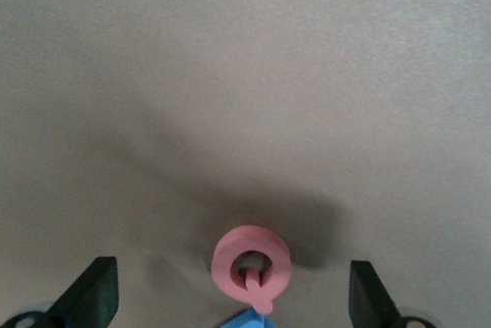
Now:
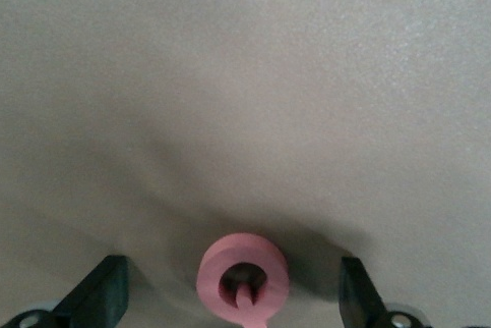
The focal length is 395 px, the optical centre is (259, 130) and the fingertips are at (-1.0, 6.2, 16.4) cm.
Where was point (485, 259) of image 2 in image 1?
[482, 245]
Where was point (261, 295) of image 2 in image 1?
[267, 278]
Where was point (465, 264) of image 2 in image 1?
[464, 248]
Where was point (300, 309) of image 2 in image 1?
[302, 289]
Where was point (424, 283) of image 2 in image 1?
[424, 265]
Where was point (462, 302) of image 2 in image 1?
[460, 283]
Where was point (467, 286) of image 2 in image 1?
[465, 270]
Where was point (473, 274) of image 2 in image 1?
[471, 259]
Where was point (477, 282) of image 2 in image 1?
[475, 266]
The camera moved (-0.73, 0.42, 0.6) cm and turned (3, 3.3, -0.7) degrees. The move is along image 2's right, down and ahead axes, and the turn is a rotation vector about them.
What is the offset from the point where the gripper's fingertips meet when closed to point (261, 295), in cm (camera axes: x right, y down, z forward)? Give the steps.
Match in image 1: (267, 278)
Lens distortion: small
Without the rotation = (267, 278) rotated by (-3, -3.3, 0.7) degrees = (242, 302)
Parallax in x = 242 − 261 = -19 px
Pixels from centre = 242 − 259 = -17 px
Depth = (focal length × move right − pixels from centre × move ahead) / parallax = (395 × (-0.73) − (-17) × 0.6) / (-19) = (-288.35 − (-10.2)) / (-19) = -278.15 / (-19) = 14.6 cm
Right of the camera = (x − centre x) × depth / focal length = (261 − 259) × 14.6 / 395 = 0.1 cm
Down from the camera = (y − centre y) × depth / focal length = (295 − 130) × 14.6 / 395 = 6.1 cm
From the fingertips = (right, down, depth) − fingertips = (0.1, 6.1, 14.6) − (-1.0, 6.2, 16.4) = (1.1, -0.1, -1.8) cm
Between the fingers? yes
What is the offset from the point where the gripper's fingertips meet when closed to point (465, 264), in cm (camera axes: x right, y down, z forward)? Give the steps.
Match in image 1: (464, 248)
Lens distortion: small
Without the rotation = (464, 248) rotated by (-3, -3.3, 0.7) degrees = (438, 270)
Parallax in x = 438 − 465 = -27 px
Pixels from centre = 438 − 259 = 179 px
Depth = (focal length × move right − pixels from centre × move ahead) / parallax = (395 × (-0.73) − 179 × 0.6) / (-27) = (-288.35 − 107.4) / (-27) = -395.75 / (-27) = 14.7 cm
Right of the camera = (x − centre x) × depth / focal length = (465 − 259) × 14.7 / 395 = 7.7 cm
Down from the camera = (y − centre y) × depth / focal length = (264 − 130) × 14.7 / 395 = 5.0 cm
From the fingertips = (right, down, depth) − fingertips = (7.7, 5.0, 14.7) − (-1.0, 6.2, 16.4) = (8.7, -1.2, -1.7) cm
Between the fingers? no
